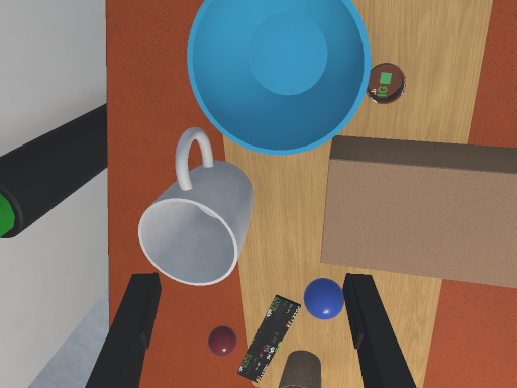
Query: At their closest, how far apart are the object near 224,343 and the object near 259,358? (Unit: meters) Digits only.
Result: 0.02
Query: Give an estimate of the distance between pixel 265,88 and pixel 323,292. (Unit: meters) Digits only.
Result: 0.21
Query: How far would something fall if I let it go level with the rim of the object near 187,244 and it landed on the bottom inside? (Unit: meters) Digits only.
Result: 0.09
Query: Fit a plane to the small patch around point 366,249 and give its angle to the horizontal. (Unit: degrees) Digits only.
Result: 0
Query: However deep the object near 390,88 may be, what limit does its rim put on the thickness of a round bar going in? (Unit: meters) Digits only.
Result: 0.03
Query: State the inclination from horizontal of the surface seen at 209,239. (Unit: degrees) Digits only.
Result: 83
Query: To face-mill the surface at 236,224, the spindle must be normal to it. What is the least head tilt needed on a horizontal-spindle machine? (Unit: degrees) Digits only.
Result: 1
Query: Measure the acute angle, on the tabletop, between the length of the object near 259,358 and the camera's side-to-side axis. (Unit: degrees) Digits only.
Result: 72
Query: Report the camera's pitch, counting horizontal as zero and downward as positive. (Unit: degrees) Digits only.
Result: 59
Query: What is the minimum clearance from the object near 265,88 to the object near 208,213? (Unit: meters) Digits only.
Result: 0.02
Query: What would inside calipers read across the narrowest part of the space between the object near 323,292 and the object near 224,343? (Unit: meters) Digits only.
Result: 0.11
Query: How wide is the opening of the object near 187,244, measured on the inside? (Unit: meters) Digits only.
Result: 0.08
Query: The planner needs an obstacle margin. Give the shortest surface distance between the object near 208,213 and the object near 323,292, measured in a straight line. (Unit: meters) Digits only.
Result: 0.09
